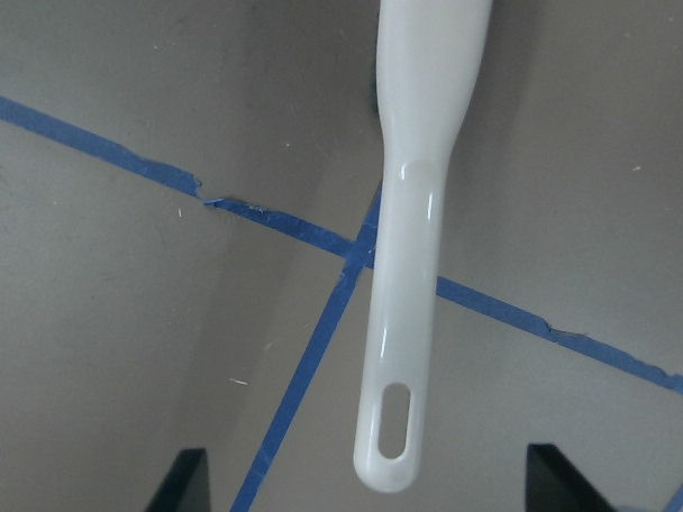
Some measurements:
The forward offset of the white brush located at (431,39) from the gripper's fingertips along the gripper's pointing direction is 3 centimetres.
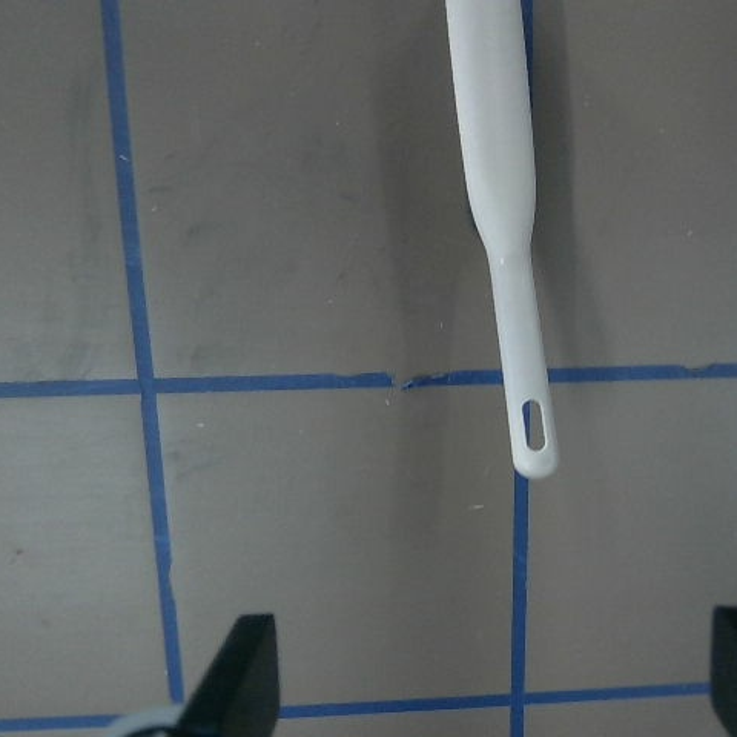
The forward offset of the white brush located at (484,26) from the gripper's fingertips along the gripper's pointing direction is 23 centimetres.
